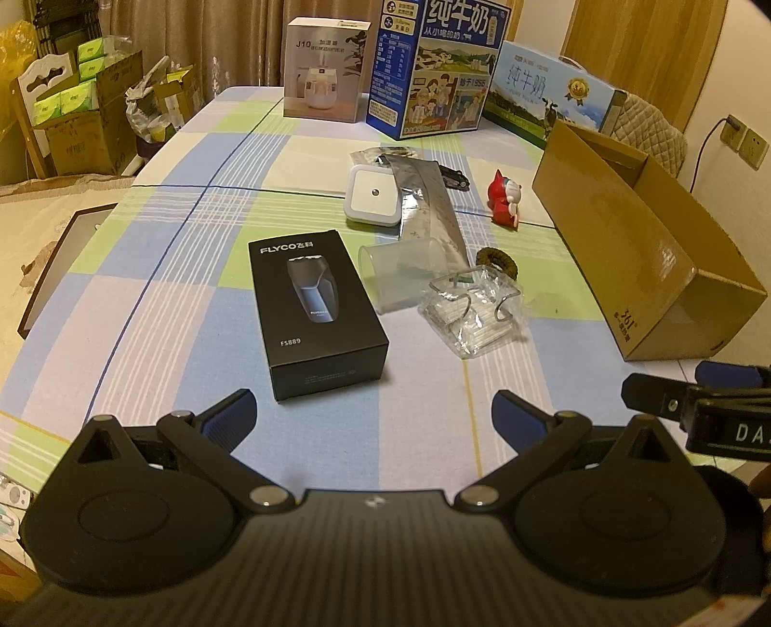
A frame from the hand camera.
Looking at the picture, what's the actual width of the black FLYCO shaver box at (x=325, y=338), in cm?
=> ~7.8 cm
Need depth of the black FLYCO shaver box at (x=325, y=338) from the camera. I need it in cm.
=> ~23.1 cm
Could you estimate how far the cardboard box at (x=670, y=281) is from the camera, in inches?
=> ~9.7 in
